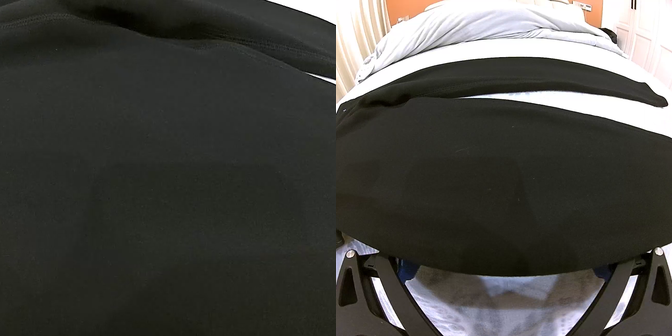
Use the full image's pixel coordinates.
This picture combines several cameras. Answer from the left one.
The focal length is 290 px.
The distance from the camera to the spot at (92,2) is 0.17 m.
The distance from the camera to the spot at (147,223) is 0.10 m.
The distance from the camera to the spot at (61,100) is 0.14 m.
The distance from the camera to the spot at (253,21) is 0.22 m.
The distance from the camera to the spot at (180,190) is 0.11 m.
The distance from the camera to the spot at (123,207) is 0.10 m.
